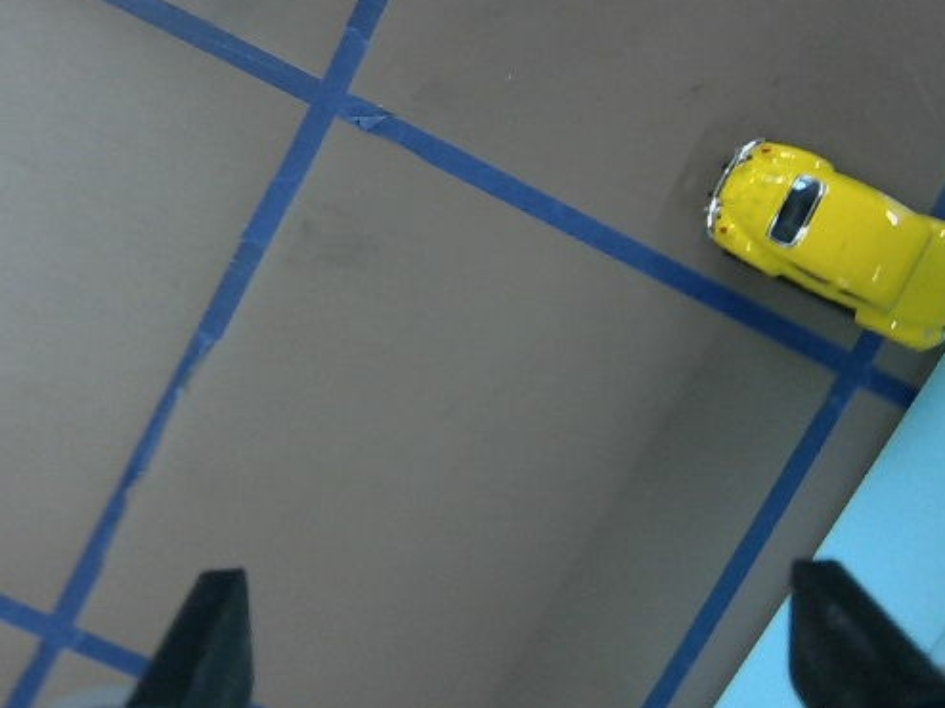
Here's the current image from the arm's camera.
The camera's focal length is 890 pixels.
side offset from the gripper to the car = right: 0.120m
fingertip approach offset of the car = 0.168m
